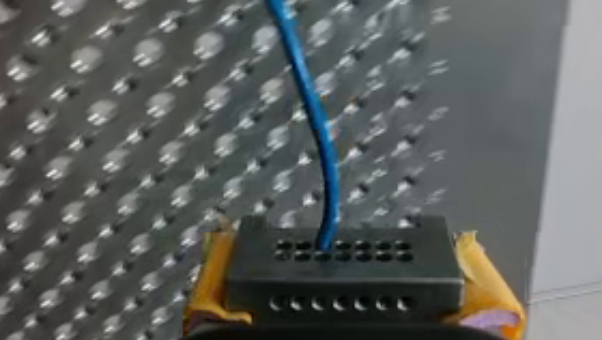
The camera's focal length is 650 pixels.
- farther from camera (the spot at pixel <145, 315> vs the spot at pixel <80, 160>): the spot at pixel <145, 315>
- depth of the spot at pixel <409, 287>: 106 mm
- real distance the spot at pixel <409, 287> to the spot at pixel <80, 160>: 167 mm
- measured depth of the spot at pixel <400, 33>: 230 mm
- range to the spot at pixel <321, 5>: 220 mm
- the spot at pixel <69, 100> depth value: 226 mm
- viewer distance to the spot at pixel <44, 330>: 280 mm
